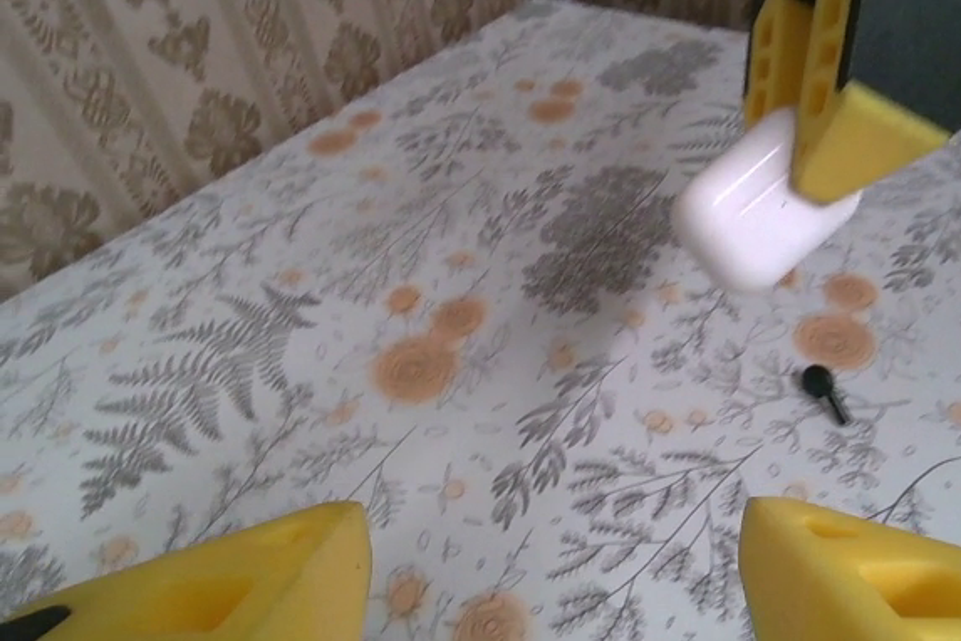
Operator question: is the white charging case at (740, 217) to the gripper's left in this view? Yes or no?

no

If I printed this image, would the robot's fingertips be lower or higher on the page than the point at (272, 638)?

higher

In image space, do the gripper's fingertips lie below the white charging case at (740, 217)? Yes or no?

yes

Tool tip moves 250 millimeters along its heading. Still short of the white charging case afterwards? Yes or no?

no

